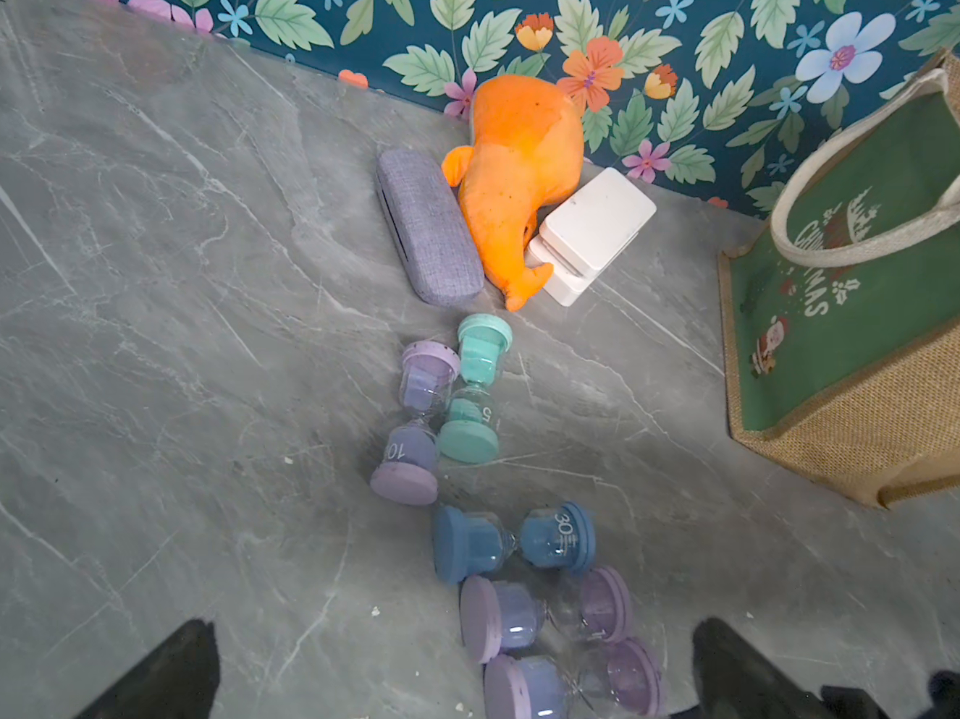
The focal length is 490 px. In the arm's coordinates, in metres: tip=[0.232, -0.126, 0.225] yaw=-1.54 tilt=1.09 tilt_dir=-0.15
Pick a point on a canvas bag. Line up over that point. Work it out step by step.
Canvas bag: pixel (951, 297)
Spot straight below the gripper: (331, 686)
Gap right in the image ≈ 0.341 m
Gap up in the image ≈ 0.198 m
Image right, in the arm's axes = (cos(yaw), sin(yaw)) = (cos(-1.54), sin(-1.54)) = (0.031, -1.000)
Image up, in the arm's axes = (-sin(yaw), cos(yaw)) = (1.000, 0.031)
Move = gap right × image right + gap up × image up = 0.341 × (0.031, -1.000) + 0.198 × (1.000, 0.031) = (0.209, -0.335) m
New position = tip + move = (0.232, -0.126) + (0.209, -0.335) = (0.441, -0.461) m
Length of the move = √(0.209² + (-0.335)²) = 0.395 m
Lined up before moving (within 0.02 m)? 0.395 ≥ 0.02, so no
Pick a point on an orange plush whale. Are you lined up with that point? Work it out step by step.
Orange plush whale: pixel (517, 173)
Spot straight below the gripper: (331, 686)
Gap right in the image ≈ 0.098 m
Gap up in the image ≈ 0.358 m
Image right, in the arm's axes = (cos(yaw), sin(yaw)) = (cos(-1.54), sin(-1.54)) = (0.031, -1.000)
Image up, in the arm's axes = (-sin(yaw), cos(yaw)) = (1.000, 0.031)
Move = gap right × image right + gap up × image up = 0.098 × (0.031, -1.000) + 0.358 × (1.000, 0.031) = (0.361, -0.087) m
New position = tip + move = (0.232, -0.126) + (0.361, -0.087) = (0.593, -0.213) m
Length of the move = √(0.361² + (-0.087)²) = 0.371 m
Lined up (within 0.02 m)? 0.371 ≥ 0.02, so no
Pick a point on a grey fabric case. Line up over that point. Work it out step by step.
Grey fabric case: pixel (420, 207)
Spot straight below the gripper: (331, 686)
Gap right in the image ≈ 0.021 m
Gap up in the image ≈ 0.319 m
Image right, in the arm's axes = (cos(yaw), sin(yaw)) = (cos(-1.54), sin(-1.54)) = (0.031, -1.000)
Image up, in the arm's axes = (-sin(yaw), cos(yaw)) = (1.000, 0.031)
Move = gap right × image right + gap up × image up = 0.021 × (0.031, -1.000) + 0.319 × (1.000, 0.031) = (0.320, -0.011) m
New position = tip + move = (0.232, -0.126) + (0.320, -0.011) = (0.552, -0.137) m
Length of the move = √(0.320² + (-0.011)²) = 0.320 m
Lined up before moving (within 0.02 m)? 0.320 ≥ 0.02, so no
